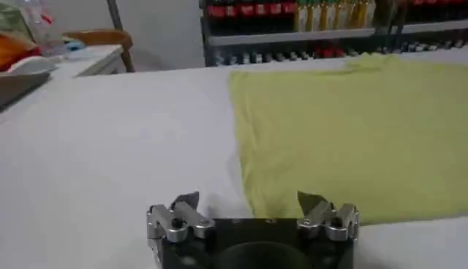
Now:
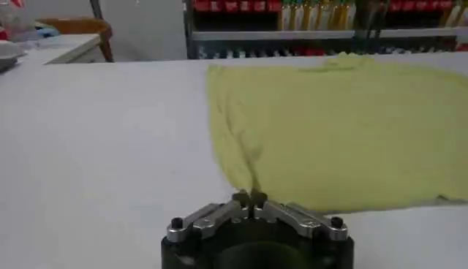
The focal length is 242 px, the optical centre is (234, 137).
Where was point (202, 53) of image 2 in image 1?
[219, 58]
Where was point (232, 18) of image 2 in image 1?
[248, 22]
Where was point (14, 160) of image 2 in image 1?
[54, 172]
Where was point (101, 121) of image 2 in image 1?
[130, 132]
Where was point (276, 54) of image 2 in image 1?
[294, 55]
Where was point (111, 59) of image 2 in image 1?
[132, 69]
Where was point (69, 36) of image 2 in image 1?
[94, 48]
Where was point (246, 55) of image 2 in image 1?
[263, 58]
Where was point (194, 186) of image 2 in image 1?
[226, 196]
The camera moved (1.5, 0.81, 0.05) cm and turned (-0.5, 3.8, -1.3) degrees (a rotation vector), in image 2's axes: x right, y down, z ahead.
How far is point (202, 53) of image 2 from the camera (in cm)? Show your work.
In image 1: (219, 58)
Lens distortion: small
Without the rotation = (219, 58) rotated by (0.5, -3.8, 1.3) degrees = (205, 55)
Disparity in x = 205 - 202 = 3 px, too small to triangulate
Depth by eye: about 144.9 cm
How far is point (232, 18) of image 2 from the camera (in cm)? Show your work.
In image 1: (248, 22)
Lens distortion: small
Without the rotation = (248, 22) rotated by (0.5, -3.8, 1.3) degrees = (235, 20)
Disparity in x = 235 - 232 = 3 px, too small to triangulate
Depth by eye: about 125.9 cm
